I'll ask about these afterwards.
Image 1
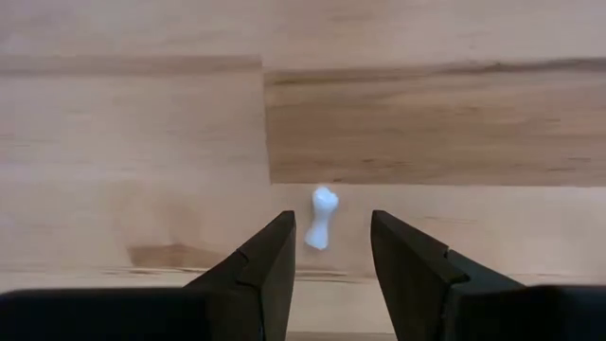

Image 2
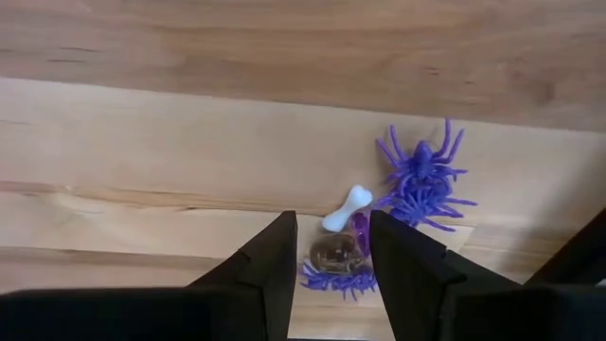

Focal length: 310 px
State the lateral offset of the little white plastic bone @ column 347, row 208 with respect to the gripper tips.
Right 0.6 centimeters.

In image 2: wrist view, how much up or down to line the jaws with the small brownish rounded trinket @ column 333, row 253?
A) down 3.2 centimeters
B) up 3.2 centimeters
A)

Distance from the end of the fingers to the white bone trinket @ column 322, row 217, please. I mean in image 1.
1.1 centimeters.

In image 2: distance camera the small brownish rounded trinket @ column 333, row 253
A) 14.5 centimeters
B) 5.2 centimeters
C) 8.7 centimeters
A)

